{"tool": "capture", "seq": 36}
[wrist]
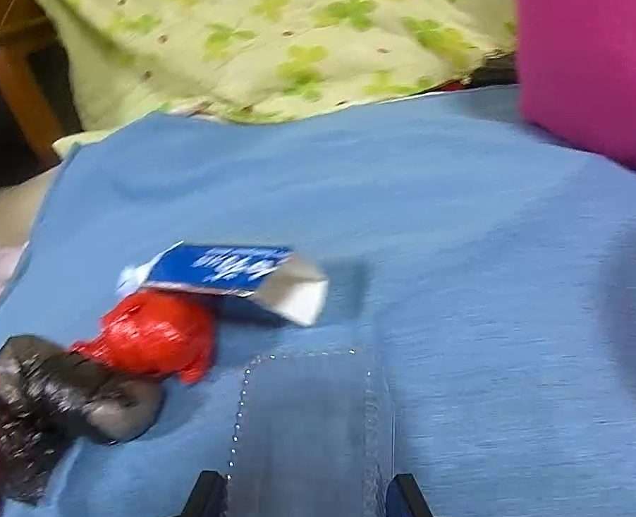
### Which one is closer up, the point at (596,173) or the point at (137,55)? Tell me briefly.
That would be the point at (596,173).

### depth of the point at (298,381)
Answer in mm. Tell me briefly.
It's roughly 140 millimeters from the lens.

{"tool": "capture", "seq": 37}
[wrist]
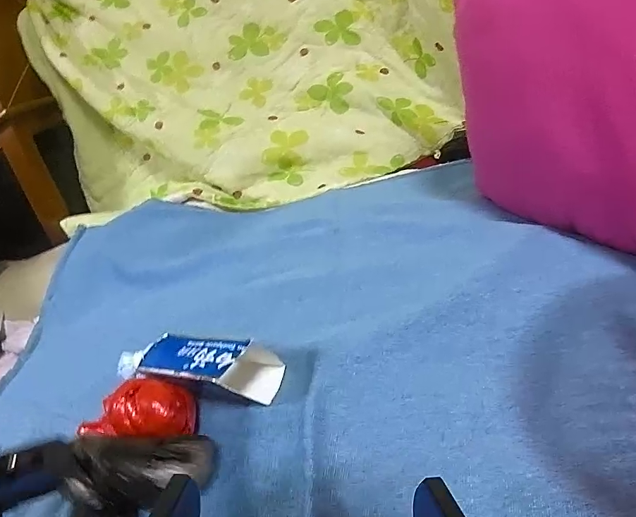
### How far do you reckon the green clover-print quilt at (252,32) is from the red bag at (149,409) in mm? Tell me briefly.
My estimate is 887 millimeters.

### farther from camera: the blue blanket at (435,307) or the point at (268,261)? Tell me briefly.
It would be the point at (268,261).

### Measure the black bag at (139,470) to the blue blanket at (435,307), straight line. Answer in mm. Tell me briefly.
approx 239 millimeters

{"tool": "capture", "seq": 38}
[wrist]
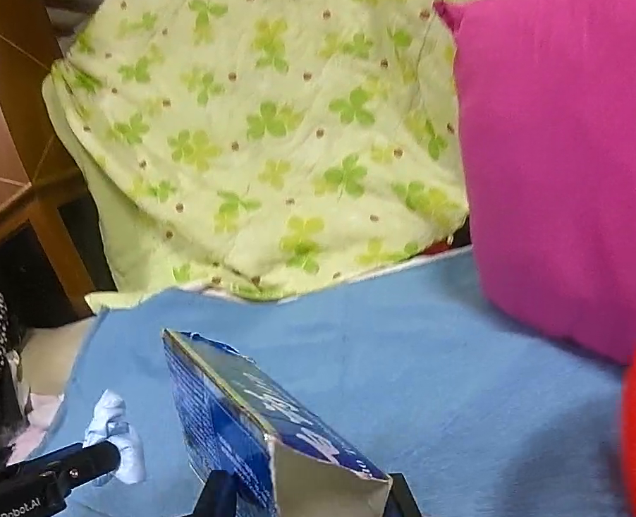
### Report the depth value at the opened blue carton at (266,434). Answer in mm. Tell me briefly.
Estimated at 91 millimeters.

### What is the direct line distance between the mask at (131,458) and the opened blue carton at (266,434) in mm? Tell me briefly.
Somewhere around 194 millimeters.

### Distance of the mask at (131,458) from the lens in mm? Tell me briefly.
232 millimeters, roughly.

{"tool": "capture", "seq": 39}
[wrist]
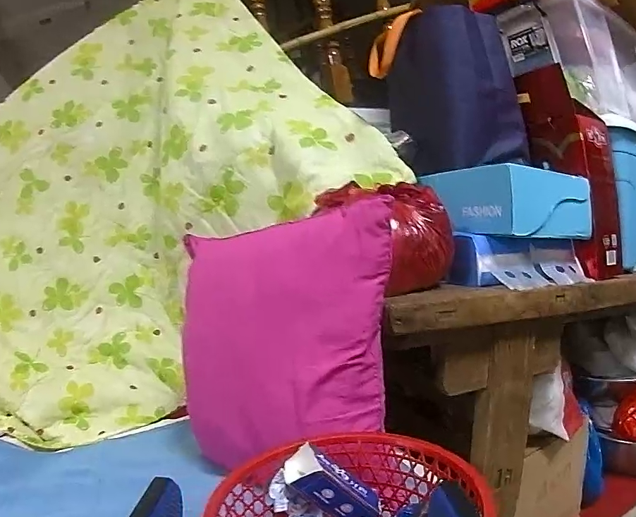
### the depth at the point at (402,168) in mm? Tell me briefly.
The point at (402,168) sits about 777 millimeters away.

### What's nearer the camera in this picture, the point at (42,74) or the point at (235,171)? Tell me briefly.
The point at (235,171), I think.

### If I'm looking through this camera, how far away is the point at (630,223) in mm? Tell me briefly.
Its depth is about 750 millimeters.

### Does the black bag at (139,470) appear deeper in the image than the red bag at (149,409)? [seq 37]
no

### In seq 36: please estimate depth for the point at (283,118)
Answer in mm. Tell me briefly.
It's 708 millimeters away.

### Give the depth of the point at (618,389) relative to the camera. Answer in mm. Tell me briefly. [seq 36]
Approximately 159 millimeters.

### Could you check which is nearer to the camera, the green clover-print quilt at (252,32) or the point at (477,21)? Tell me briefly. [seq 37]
Closer: the point at (477,21)

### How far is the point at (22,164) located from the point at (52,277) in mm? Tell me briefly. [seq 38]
Just about 319 millimeters.

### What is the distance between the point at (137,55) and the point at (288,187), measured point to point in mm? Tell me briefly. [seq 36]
Somewhere around 612 millimeters.

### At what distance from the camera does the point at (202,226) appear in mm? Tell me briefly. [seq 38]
That's 922 millimeters.

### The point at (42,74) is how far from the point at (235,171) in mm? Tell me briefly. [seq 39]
Best guess: 859 millimeters.

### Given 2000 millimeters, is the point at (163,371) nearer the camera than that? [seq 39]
yes

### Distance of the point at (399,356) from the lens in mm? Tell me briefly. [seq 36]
204 millimeters, roughly.

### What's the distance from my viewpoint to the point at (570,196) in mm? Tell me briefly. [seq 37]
It's about 338 millimeters away.

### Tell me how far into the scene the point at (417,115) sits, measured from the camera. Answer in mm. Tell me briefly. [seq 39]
792 millimeters or so.

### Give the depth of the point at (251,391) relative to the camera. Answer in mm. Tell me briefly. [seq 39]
I'd say 512 millimeters.

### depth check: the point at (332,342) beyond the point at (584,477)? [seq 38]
yes

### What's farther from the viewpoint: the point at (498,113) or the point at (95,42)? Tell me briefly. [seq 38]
Probably the point at (95,42).

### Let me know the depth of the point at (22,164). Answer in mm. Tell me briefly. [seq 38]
Around 914 millimeters.

